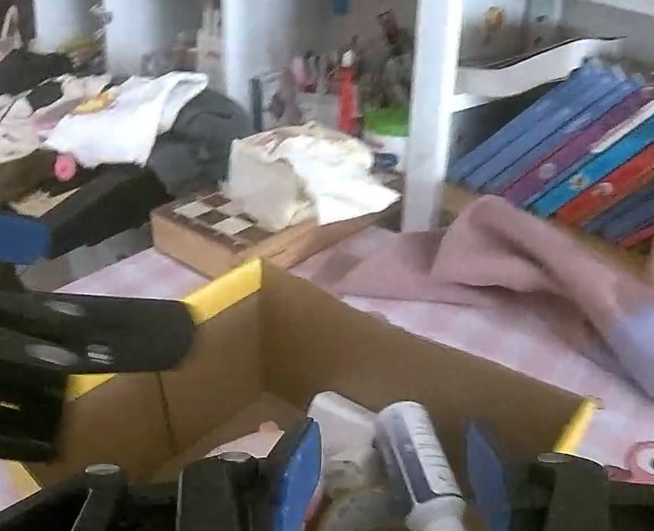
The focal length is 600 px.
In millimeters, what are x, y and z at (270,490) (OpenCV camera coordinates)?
(-10, 37, 94)

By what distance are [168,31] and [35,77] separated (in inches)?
14.08

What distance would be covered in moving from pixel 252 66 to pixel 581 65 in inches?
21.51

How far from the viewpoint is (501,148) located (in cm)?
66.9

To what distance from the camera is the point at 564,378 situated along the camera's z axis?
476 mm

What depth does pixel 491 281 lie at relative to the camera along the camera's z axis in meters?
0.54

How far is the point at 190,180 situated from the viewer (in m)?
0.78

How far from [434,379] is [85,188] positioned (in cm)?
57.9

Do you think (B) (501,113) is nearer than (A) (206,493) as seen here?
No

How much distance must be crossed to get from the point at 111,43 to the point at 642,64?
0.98 m

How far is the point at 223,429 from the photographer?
0.42 meters

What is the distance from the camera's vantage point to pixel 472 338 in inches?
20.72

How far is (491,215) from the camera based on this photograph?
0.57 meters

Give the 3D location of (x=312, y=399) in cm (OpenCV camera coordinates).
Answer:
(-1.1, 9.6, 42.6)

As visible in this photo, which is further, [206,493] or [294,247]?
[294,247]

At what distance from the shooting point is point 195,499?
79mm

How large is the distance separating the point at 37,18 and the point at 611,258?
4.629ft

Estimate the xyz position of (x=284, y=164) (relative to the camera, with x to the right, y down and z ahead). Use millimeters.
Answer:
(-40, -93, 549)

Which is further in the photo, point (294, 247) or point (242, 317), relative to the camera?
point (294, 247)

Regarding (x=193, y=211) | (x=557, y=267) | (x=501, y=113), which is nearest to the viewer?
(x=557, y=267)

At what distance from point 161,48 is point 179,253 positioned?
765 millimetres

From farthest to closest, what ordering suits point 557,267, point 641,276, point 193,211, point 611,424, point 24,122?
point 24,122 → point 193,211 → point 641,276 → point 557,267 → point 611,424

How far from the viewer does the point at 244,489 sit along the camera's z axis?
9.0cm
